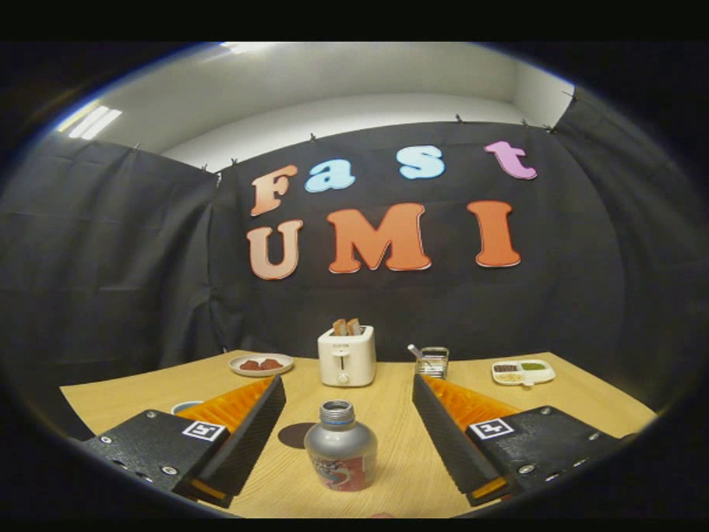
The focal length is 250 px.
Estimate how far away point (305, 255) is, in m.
1.000
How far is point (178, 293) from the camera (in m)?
0.983
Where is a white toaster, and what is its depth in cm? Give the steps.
Position in the image: (347, 351)
Edges: (318, 359), (374, 354)
Size in the image = sqrt((374 - 318)^2 + (359 - 354)^2) = 56 px
True size ≈ 14.0 cm
Depth = focal length * true size / size in the image = 250 * 14.0 / 56 = 62.5 cm
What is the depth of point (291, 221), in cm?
101.5
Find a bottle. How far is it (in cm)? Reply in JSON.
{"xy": [340, 438], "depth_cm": 18.9}
